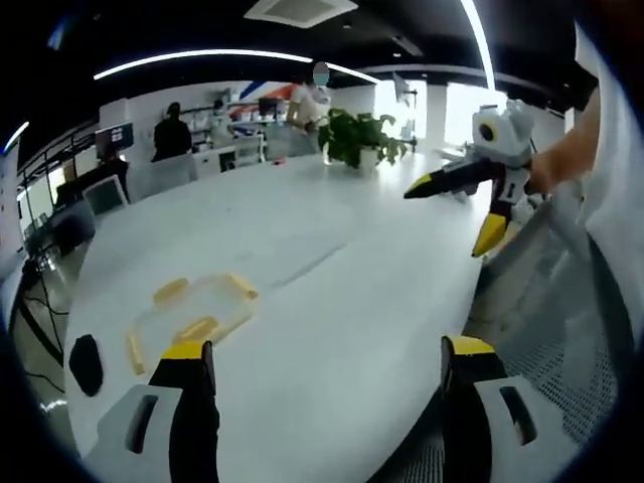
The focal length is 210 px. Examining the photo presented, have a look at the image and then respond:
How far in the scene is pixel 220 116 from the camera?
316.7 centimetres

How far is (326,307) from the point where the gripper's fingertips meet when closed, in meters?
0.137

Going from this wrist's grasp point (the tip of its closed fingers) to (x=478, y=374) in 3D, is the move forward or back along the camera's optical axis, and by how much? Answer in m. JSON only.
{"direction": "back", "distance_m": 0.066}

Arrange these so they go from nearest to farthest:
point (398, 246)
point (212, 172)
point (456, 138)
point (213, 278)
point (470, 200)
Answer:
point (213, 278), point (398, 246), point (470, 200), point (212, 172), point (456, 138)

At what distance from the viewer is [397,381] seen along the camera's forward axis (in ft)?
0.550

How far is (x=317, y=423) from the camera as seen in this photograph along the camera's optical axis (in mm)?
135

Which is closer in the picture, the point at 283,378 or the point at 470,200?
the point at 283,378

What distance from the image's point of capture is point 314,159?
3.989 ft

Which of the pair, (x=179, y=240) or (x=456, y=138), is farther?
(x=456, y=138)

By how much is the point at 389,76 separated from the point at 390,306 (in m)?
6.242

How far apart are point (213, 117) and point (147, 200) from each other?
3483 mm

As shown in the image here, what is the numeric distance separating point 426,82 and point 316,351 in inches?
243.38

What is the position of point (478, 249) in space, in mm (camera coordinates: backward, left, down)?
(-162, -140, 6)

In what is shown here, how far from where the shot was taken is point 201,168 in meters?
2.423

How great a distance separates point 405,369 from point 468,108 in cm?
586.1

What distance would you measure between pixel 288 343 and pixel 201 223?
403 mm

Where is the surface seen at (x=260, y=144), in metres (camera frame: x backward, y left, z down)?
(-2.824, 0.997, -1.457)

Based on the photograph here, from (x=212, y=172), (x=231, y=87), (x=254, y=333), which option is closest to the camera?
(x=254, y=333)

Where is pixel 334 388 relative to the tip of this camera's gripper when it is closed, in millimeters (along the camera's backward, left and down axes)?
(-42, -9, 86)

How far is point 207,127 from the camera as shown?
3285 millimetres

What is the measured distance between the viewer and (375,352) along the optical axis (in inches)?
7.86

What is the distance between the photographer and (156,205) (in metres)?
0.624

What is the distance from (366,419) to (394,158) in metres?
0.930

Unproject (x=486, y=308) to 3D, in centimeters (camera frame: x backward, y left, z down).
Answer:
(-23.2, -22.7, 9.4)

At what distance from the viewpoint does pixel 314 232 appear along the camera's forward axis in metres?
0.422

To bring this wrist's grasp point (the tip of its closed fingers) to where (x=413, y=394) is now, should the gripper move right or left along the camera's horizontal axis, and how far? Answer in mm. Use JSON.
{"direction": "right", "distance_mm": 84}

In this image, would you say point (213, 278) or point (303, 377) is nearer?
point (303, 377)
